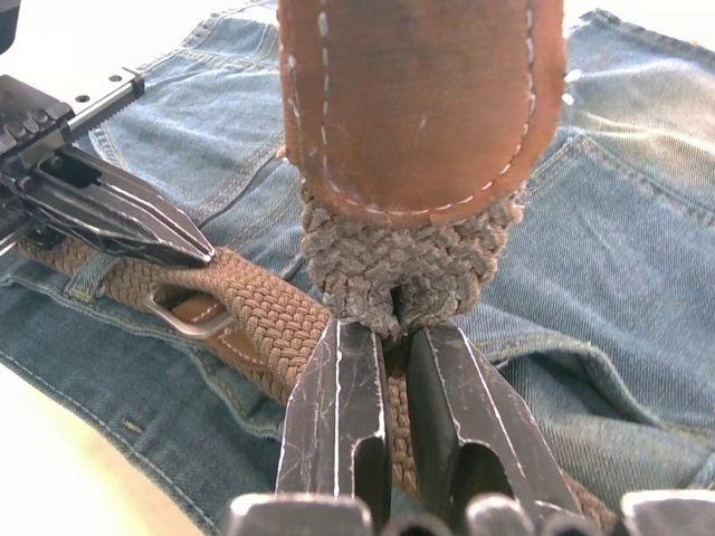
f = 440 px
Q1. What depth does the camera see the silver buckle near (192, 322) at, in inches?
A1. It's roughly 6.4 in from the lens.

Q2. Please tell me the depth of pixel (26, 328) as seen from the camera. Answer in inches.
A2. Pixel (26, 328) sits about 7.1 in away.

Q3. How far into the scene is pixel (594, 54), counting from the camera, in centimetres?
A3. I'd estimate 36.4 cm.

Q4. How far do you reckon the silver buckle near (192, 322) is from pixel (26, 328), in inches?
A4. approx 3.1 in

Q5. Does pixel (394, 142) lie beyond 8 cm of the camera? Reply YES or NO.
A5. NO

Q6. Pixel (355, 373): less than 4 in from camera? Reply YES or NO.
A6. YES

